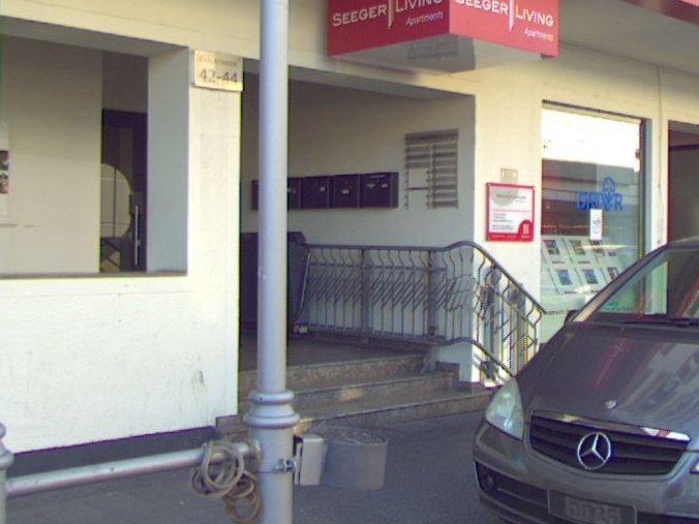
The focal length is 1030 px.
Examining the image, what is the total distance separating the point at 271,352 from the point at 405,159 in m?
2.22

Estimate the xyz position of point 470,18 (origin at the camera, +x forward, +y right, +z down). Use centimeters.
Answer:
(684, 81, -156)

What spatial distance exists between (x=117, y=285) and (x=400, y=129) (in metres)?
3.95

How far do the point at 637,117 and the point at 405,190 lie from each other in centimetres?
319

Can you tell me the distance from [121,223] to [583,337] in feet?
16.1

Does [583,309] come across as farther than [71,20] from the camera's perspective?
No

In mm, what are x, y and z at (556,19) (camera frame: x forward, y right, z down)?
(9239, 1863, -2099)

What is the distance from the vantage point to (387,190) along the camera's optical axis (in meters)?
9.76

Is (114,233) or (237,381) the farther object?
(114,233)

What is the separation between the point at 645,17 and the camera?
9105mm

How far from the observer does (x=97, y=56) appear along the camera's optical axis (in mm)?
8693

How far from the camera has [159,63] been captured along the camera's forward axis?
720cm

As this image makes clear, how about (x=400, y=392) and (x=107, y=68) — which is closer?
(x=400, y=392)

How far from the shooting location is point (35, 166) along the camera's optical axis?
830 centimetres

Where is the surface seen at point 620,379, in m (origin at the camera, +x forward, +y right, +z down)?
(4.82, 1.26, 0.53)

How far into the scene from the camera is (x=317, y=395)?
26.4ft

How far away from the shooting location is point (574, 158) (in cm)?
1571

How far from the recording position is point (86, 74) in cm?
861

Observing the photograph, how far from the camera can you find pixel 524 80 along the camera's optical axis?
9.48 m

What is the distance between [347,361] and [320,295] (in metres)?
1.85

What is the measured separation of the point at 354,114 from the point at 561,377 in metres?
5.63

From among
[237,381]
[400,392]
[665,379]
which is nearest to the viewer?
[665,379]

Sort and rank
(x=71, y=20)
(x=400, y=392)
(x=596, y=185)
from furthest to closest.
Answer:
(x=596, y=185) > (x=400, y=392) > (x=71, y=20)
